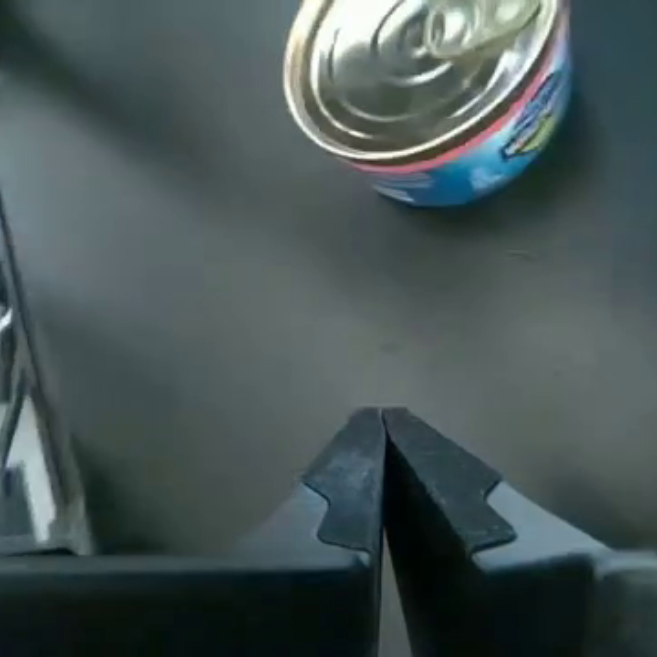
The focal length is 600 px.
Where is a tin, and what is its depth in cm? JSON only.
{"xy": [438, 83], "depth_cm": 17.3}
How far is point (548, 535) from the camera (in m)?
0.061
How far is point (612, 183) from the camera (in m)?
0.184
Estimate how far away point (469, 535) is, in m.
0.061
